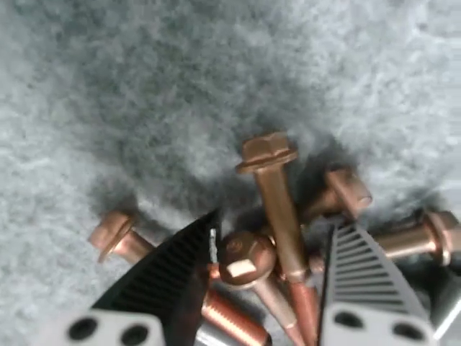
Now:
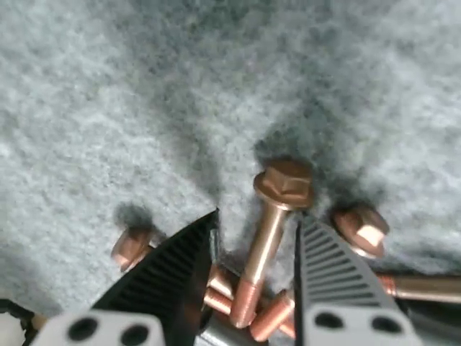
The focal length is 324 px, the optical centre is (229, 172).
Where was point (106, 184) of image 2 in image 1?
[6, 224]
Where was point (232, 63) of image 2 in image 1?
[105, 64]
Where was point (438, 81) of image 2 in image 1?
[289, 46]
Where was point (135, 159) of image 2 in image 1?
[32, 187]
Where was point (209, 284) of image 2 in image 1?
hidden
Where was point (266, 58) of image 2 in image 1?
[135, 53]
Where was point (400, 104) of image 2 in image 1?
[266, 74]
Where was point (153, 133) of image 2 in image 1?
[44, 153]
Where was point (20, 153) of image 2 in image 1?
out of view
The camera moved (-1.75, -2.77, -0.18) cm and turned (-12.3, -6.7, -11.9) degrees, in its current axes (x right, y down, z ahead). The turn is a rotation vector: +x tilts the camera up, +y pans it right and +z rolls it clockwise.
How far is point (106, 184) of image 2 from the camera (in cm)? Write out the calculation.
Match in image 1: (6, 224)
Lens distortion: small
Without the rotation = (6, 224) rotated by (12.3, 6.7, 11.9) degrees = (59, 113)
Shift in y = 113 − 184 = -71 px
Pixels from centre = 113 − 172 = -59 px
Depth = (focal length × move down − pixels from centre × move ahead) ÷ shift = (324 × (-2.77) − (-59) × (-0.18)) ÷ (-71) = (-897.48 − 10.62) ÷ (-71) = -908.1 ÷ (-71) = 12.8 cm
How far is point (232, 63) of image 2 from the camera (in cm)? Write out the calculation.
Match in image 1: (105, 64)
Lens distortion: small
Without the rotation = (105, 64) rotated by (12.3, 6.7, 11.9) degrees = (170, -37)
Shift in y = -37 − 63 = -100 px
Pixels from centre = -37 − 172 = -209 px
Depth = (focal length × move down − pixels from centre × move ahead) ÷ shift = (324 × (-2.77) − (-209) × (-0.18)) ÷ (-100) = (-897.48 − 37.62) ÷ (-100) = -935.1 ÷ (-100) = 9.4 cm
